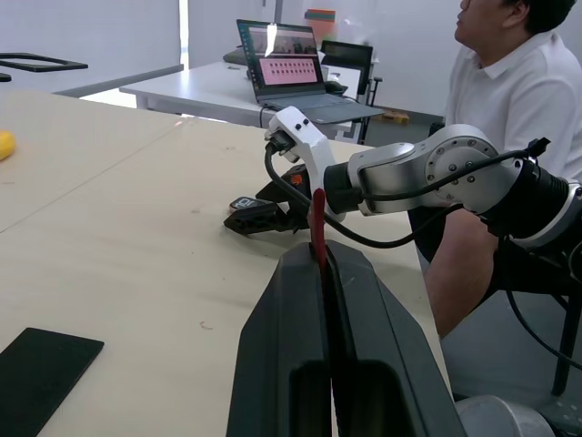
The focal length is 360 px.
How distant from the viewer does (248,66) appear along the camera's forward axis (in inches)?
41.55

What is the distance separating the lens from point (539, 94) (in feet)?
2.43

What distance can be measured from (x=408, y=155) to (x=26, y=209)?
380 mm

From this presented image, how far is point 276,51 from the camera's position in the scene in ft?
3.77

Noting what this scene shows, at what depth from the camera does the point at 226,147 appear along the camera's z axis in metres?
0.60

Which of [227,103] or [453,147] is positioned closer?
[453,147]

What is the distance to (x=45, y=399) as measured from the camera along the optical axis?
19.8 cm

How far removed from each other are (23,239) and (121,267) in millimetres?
101

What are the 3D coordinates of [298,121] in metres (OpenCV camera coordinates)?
(0.008, -0.095, 0.348)

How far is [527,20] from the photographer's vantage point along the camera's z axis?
80.0 cm

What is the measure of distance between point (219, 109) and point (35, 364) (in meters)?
0.92

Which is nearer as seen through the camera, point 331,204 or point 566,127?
point 331,204

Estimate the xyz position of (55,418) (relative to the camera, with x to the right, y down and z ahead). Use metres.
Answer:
(-0.128, 0.109, 0.192)

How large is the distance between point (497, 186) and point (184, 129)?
53.7 cm

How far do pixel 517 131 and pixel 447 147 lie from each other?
2.031ft

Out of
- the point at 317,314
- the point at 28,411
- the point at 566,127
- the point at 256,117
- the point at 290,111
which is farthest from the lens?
the point at 256,117

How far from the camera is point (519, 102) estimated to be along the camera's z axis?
769 mm

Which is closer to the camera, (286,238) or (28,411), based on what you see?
(28,411)

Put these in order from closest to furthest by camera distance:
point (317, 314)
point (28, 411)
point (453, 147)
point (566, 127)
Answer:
point (317, 314) → point (28, 411) → point (453, 147) → point (566, 127)

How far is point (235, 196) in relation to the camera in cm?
44.6

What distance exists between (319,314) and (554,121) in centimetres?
88.4

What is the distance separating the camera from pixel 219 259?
1.084 ft

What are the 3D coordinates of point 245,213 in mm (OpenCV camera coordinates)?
(-46, -5, 367)
